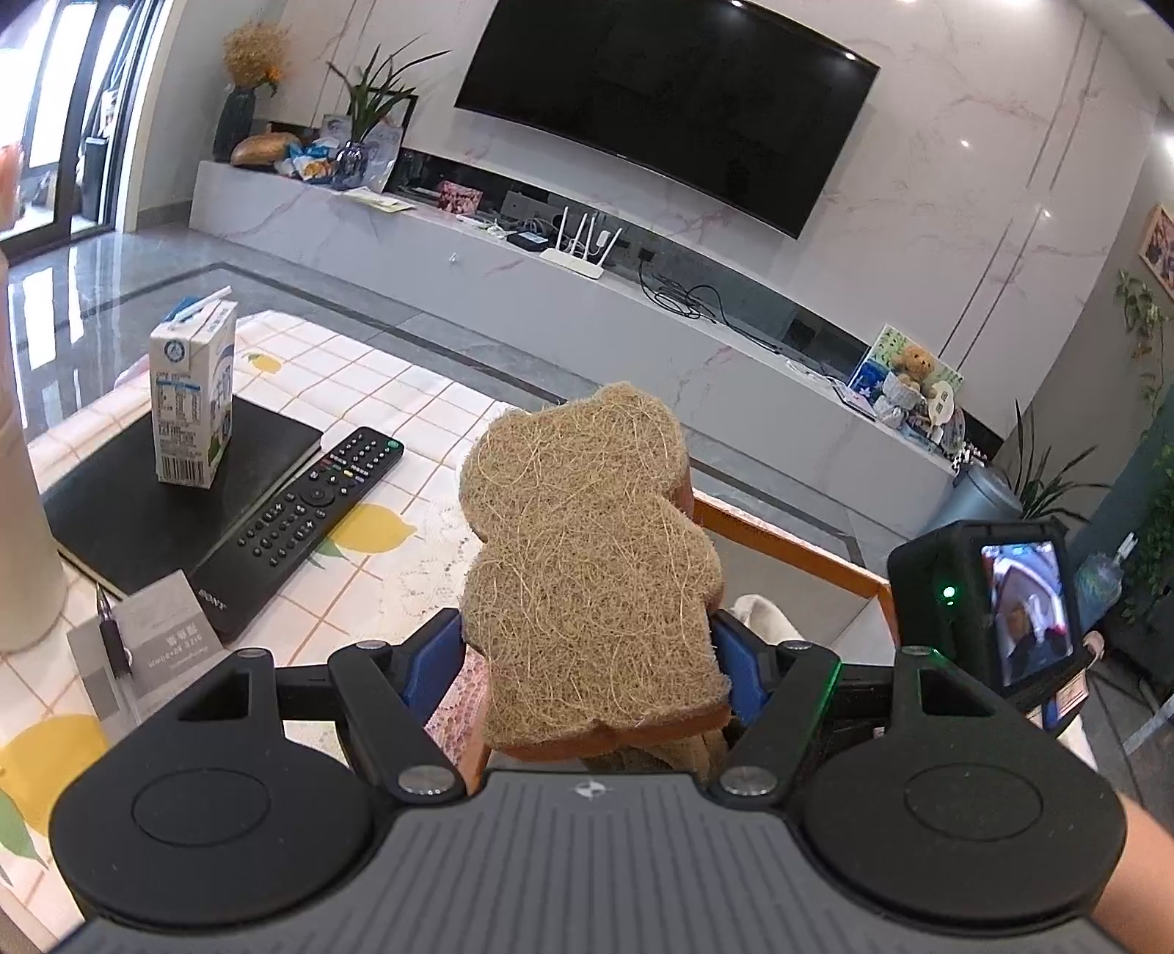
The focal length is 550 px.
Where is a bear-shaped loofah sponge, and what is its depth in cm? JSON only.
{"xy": [587, 543], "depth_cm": 13.4}
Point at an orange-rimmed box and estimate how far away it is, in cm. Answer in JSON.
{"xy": [792, 543], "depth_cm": 31.1}
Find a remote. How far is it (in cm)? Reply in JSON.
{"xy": [301, 514], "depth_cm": 32.0}
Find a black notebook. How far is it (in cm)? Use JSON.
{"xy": [132, 499], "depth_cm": 26.1}
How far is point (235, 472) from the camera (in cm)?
32.0
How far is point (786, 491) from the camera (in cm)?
166.3
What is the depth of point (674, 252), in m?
1.72
